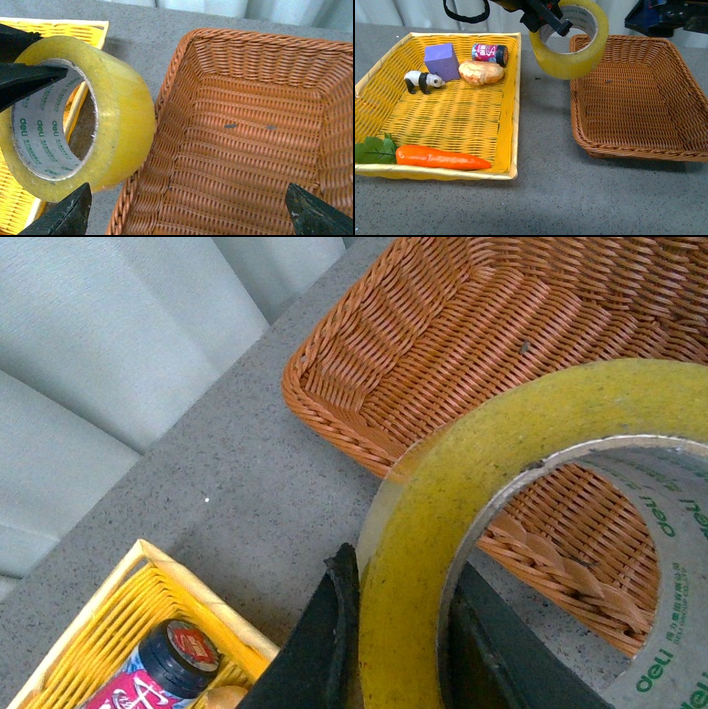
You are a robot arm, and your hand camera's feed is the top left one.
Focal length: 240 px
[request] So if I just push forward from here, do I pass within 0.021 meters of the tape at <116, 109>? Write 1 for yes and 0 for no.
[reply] 0
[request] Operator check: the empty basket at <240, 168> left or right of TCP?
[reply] right
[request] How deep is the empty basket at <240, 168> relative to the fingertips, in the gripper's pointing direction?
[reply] around 0.161 meters
